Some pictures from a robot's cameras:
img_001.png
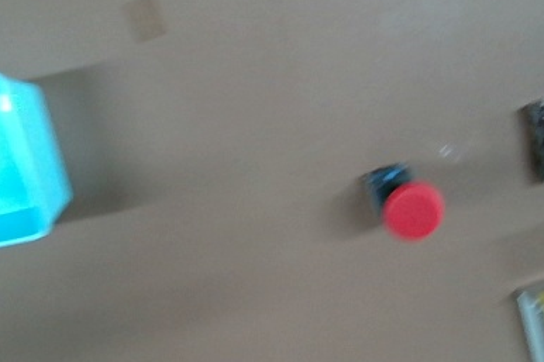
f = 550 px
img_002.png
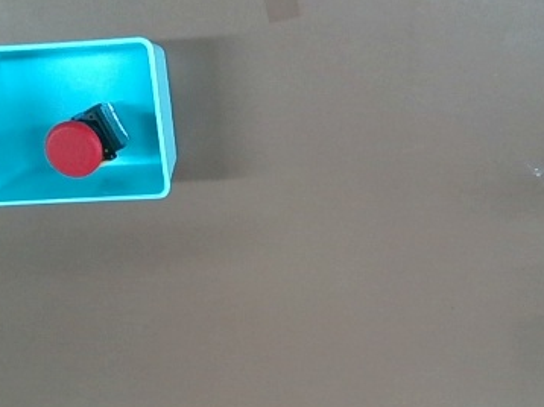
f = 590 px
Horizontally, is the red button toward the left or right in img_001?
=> right
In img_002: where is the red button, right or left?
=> left
